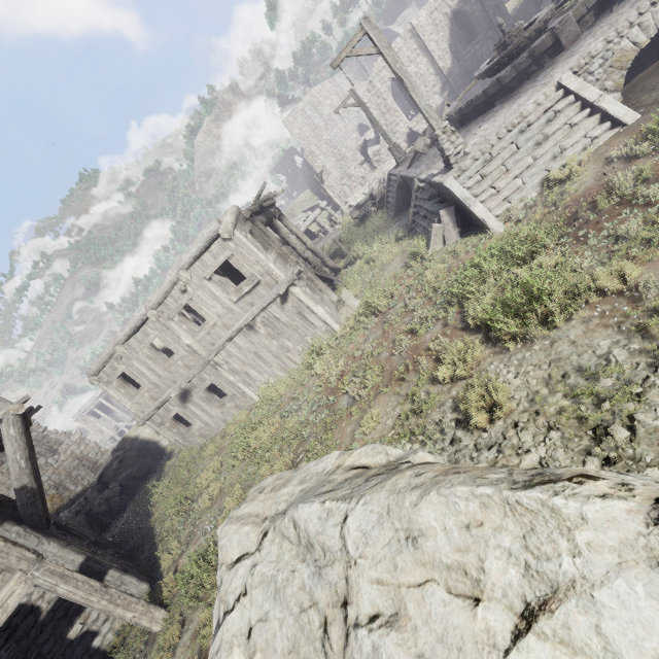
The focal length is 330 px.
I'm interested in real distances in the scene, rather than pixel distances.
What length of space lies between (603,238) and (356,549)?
678 centimetres

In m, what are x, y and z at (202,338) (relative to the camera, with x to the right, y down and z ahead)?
(-4.88, 0.34, 12.65)

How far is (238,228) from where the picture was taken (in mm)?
11484

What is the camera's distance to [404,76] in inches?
378

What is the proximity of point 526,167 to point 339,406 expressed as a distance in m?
8.29

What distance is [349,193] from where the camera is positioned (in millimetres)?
34750

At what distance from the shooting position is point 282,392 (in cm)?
1173

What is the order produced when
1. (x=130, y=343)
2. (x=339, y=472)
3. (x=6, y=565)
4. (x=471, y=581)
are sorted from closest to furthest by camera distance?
(x=471, y=581)
(x=339, y=472)
(x=6, y=565)
(x=130, y=343)

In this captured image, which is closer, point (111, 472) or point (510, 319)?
point (510, 319)

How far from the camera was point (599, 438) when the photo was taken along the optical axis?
3861 millimetres

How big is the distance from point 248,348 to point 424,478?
10.8 m

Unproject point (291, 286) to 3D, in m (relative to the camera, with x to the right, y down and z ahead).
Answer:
(-1.32, -1.50, 11.58)

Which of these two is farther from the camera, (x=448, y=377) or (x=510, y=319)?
(x=448, y=377)

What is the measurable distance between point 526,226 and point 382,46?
6.57 metres

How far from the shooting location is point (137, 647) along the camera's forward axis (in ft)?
25.1

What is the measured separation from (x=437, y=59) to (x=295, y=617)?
3868 cm

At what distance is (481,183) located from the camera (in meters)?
9.59

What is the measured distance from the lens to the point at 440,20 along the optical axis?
92.9 ft

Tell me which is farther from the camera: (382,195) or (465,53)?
(465,53)

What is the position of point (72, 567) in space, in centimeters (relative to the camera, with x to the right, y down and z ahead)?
(-663, 615, 851)

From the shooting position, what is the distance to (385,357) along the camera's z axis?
8625 mm

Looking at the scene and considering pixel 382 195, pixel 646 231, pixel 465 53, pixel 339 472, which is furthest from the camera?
pixel 465 53

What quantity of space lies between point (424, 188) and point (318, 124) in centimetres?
4455
